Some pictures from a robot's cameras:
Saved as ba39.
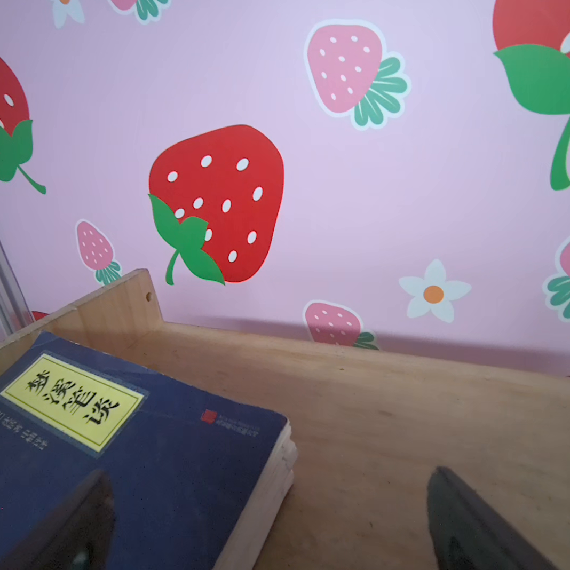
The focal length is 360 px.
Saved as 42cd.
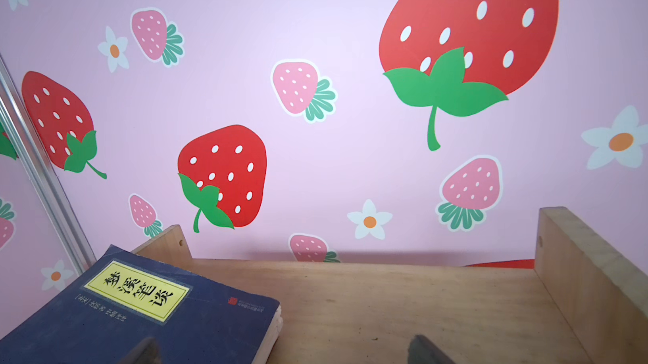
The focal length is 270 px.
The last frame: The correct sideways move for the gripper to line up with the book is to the left.
